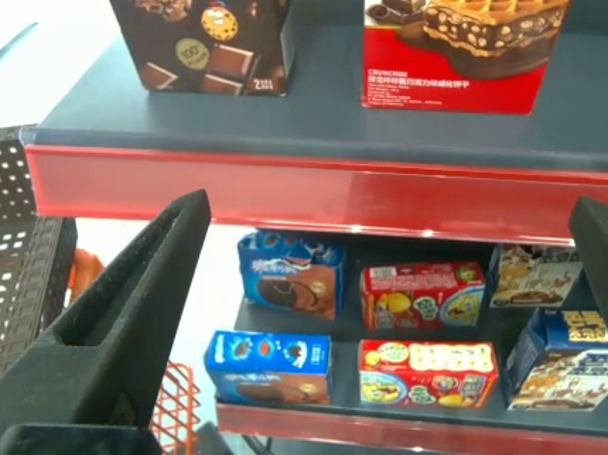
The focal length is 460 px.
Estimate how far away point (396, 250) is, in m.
0.603
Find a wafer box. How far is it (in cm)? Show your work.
Position in the image: (460, 31)
Endpoints: (365, 45), (552, 45)
Apparent size = 552 - 365 = 187 px
True size ≈ 9.0 cm
Distance = focal length · true size / apparent size = 460 · 9.0 / 187 = 22.1 cm
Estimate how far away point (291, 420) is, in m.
0.540
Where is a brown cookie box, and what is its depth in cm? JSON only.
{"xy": [225, 55], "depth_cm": 25.2}
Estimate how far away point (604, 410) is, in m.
0.537
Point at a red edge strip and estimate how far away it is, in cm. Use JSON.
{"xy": [282, 423], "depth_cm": 54.4}
